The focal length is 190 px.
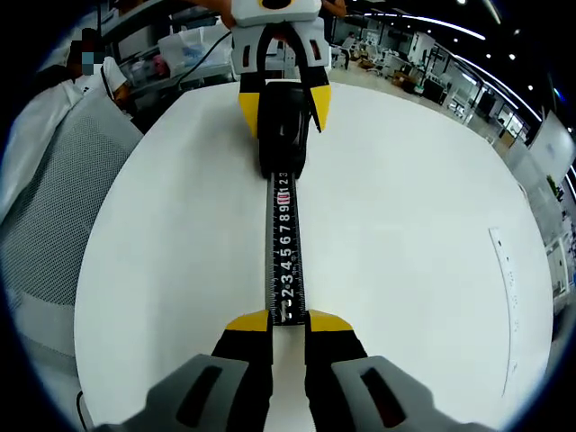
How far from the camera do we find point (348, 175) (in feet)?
0.66

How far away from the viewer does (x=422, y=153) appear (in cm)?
25.2

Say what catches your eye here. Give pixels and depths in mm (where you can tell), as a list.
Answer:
- white power strip (510, 288)
- black tape measure case (281, 126): 145 mm
- grey mesh chair (49, 180)

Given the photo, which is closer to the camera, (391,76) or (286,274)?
(286,274)

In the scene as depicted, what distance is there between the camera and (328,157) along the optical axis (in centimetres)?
21.6

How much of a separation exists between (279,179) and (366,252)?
0.336ft

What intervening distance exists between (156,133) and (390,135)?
0.41m

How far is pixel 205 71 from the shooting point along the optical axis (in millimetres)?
635

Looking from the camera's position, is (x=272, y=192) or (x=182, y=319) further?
(x=272, y=192)

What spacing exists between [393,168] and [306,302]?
0.20 metres

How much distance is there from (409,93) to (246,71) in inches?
185.25

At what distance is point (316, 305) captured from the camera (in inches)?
5.17

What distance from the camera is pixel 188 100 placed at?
0.32m

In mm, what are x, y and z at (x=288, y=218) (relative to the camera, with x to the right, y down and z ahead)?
(-3, -3, 154)

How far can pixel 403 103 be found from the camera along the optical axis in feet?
1.25

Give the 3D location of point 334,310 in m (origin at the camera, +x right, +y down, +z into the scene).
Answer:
(0.031, 0.066, 0.130)

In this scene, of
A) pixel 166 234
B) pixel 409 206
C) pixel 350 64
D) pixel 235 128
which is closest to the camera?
pixel 166 234

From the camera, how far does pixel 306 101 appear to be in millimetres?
144
